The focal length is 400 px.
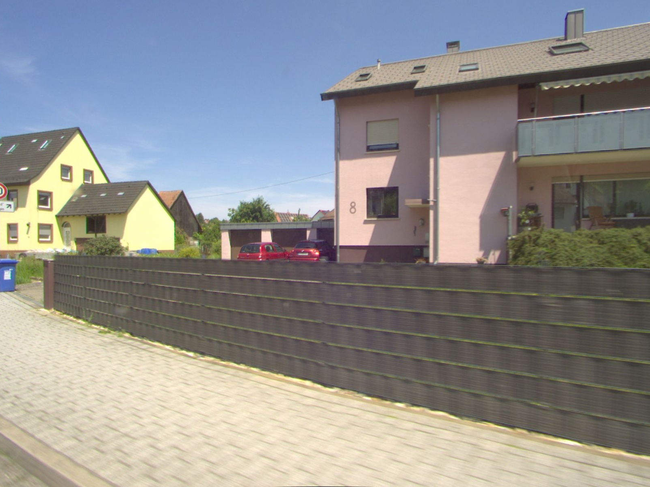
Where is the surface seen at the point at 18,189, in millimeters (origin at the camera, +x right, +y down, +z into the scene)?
(-27025, -4580, 35044)

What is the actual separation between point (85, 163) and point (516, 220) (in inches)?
1575

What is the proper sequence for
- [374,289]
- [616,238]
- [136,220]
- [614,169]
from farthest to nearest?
[136,220] > [614,169] > [616,238] > [374,289]

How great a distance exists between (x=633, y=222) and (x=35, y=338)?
16.8 m

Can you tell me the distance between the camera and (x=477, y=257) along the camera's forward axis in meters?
14.7

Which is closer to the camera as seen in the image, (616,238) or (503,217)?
(616,238)

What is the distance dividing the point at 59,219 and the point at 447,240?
36.4 m

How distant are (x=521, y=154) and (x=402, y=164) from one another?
4.99m

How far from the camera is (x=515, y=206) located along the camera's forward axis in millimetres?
14251

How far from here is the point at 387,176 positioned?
57.2 ft

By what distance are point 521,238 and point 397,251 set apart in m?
5.49

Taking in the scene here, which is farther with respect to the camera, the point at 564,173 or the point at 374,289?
the point at 564,173

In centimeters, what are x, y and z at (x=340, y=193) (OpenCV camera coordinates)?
(71, -218, 1811)

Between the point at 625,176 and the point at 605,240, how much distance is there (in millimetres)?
4271

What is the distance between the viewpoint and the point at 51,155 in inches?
1446

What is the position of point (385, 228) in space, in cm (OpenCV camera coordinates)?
(264, -63, 1745)

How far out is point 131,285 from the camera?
6523 millimetres

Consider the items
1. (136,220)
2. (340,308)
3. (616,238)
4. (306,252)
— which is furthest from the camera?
(136,220)

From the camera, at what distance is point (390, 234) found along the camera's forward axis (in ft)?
56.9

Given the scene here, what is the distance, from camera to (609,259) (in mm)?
10962

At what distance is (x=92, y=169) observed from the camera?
4008cm

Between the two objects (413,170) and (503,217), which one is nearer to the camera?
(503,217)

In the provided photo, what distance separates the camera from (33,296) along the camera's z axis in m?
11.9
